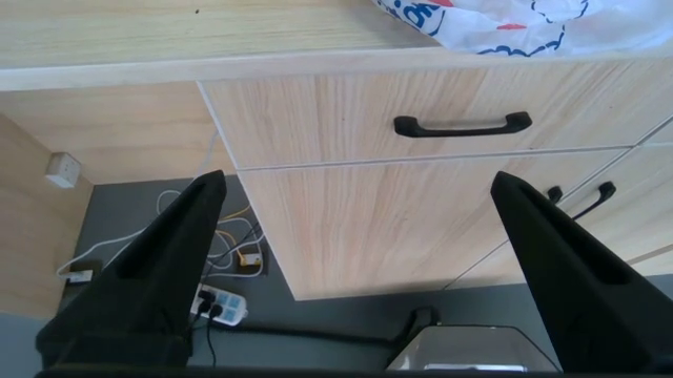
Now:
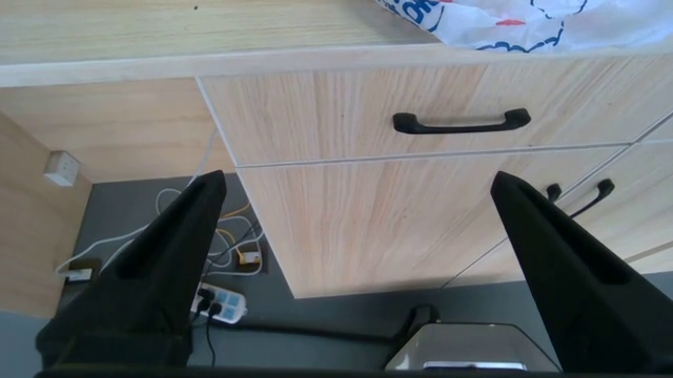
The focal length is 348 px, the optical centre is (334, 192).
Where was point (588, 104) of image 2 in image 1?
[589, 107]
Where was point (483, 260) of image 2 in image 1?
[484, 263]
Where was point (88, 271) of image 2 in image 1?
[89, 272]
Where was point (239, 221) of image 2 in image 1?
[239, 222]
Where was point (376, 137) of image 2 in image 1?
[377, 140]
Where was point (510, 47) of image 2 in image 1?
[511, 51]
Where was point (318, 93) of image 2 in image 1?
[318, 97]
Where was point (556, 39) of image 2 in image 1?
[557, 43]
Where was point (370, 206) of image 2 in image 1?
[371, 208]
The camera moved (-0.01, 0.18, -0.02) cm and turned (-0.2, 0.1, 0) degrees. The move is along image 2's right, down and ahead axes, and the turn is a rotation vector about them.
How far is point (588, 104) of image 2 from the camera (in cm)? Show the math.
Match in image 1: (589, 107)
Lens distortion: small
Corrected for the turn = (589, 107) rotated by (0.2, -0.1, 0) degrees = (588, 106)
Shift in y = 106 − 104 = 2 px, too small to triangulate
Estimated depth ≈ 31.9 cm
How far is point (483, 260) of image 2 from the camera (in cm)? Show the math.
Match in image 1: (484, 263)
Lens distortion: small
Corrected for the turn = (484, 263) rotated by (0.2, -0.1, 0) degrees = (483, 262)
Shift in y = 262 − 260 = 2 px, too small to triangulate
Estimated depth ≈ 79.9 cm
